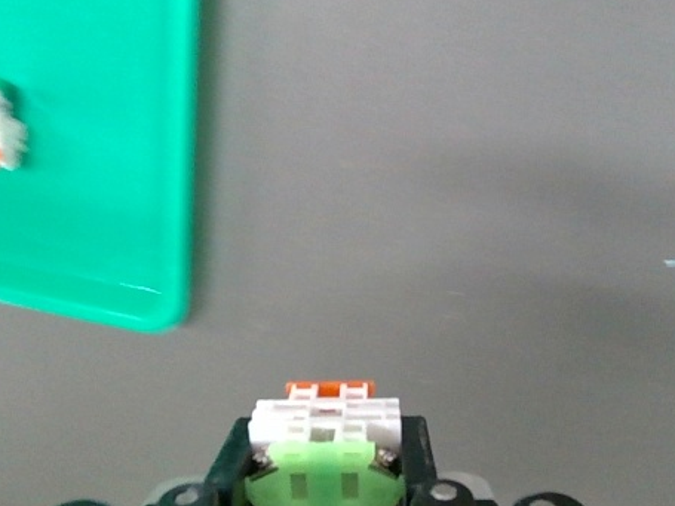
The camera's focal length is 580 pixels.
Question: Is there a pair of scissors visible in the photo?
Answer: No, there are no scissors in view.

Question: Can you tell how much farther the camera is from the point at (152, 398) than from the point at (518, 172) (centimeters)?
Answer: 14.3 centimeters.

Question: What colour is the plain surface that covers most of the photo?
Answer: The surface is grey.

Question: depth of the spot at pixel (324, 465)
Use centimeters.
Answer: 13.2 centimeters.

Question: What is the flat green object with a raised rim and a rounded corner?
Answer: It is a plastic tray.

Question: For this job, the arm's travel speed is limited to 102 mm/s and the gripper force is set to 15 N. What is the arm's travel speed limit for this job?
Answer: 102 mm/s

